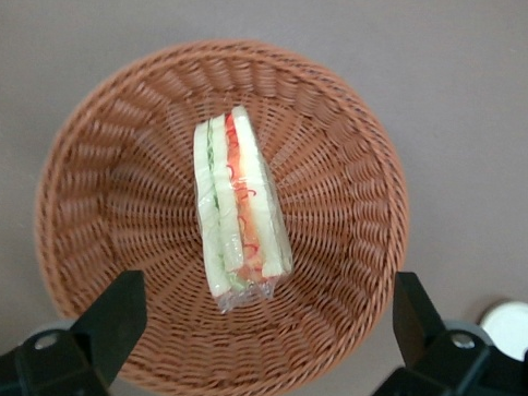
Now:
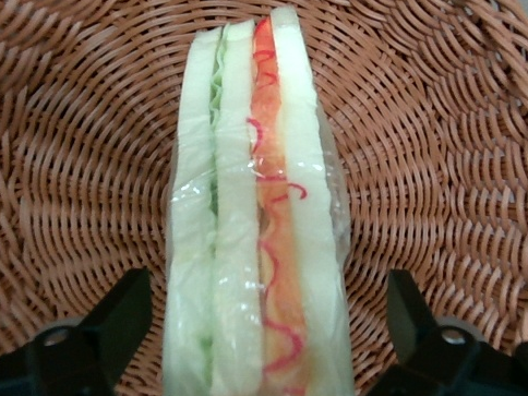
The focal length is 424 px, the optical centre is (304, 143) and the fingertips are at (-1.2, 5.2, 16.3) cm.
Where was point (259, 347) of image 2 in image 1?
[243, 254]
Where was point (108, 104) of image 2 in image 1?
[154, 169]
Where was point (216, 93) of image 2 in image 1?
[210, 155]
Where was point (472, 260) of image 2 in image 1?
[367, 222]
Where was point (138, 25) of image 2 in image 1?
[164, 125]
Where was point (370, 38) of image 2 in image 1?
[289, 111]
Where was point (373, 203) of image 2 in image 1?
[305, 200]
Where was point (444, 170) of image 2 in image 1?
[344, 175]
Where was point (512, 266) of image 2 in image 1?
[382, 220]
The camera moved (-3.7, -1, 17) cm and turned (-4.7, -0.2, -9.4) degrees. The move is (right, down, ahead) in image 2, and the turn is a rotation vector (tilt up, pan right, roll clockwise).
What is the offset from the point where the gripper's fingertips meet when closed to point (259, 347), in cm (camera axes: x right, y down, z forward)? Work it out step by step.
Match in image 1: (243, 254)
Lens distortion: small
Without the rotation = (243, 254) rotated by (4.7, 0.2, 9.4) degrees = (231, 207)
Parallax in y = 207 - 347 = -140 px
Pixels from centre = 207 - 143 = 64 px
Depth = (focal length * move down - pixels from centre * move ahead) / parallax = (424 * (-1) - 64 * 17) / (-140) = (-424 - 1088) / (-140) = -1512 / (-140) = 10.8 cm
Right of the camera = (x - centre x) * depth / focal length = (259 - 304) * 10.8 / 424 = -1.1 cm
Down from the camera = (y - centre y) * depth / focal length = (347 - 143) * 10.8 / 424 = 5.2 cm
From the fingertips = (right, down, depth) - fingertips = (-1.1, 5.2, 10.8) - (-1.2, 5.2, 16.3) = (0.1, 0.0, -5.5) cm
Between the fingers? no
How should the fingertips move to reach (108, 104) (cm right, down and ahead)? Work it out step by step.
Match in image 1: (154, 169)
Lens distortion: small
Without the rotation = (154, 169) rotated by (4.7, 0.2, 9.4) degrees = (156, 110)
Parallax in x = 156 - 108 = 48 px
Pixels from centre = 156 - 304 = -148 px
Depth = (focal length * move right - pixels from centre * move ahead) / parallax = (424 * (-3.7) - (-148) * 17) / 48 = (-1568.8 - (-2516)) / 48 = 947.2 / 48 = 19.7 cm
Right of the camera = (x - centre x) * depth / focal length = (108 - 304) * 19.7 / 424 = -9.1 cm
Down from the camera = (y - centre y) * depth / focal length = (104 - 143) * 19.7 / 424 = -1.8 cm
From the fingertips = (right, down, depth) - fingertips = (-9.1, -1.8, 19.7) - (-1.2, 5.2, 16.3) = (-7.9, -7.0, 3.4) cm
Between the fingers? no
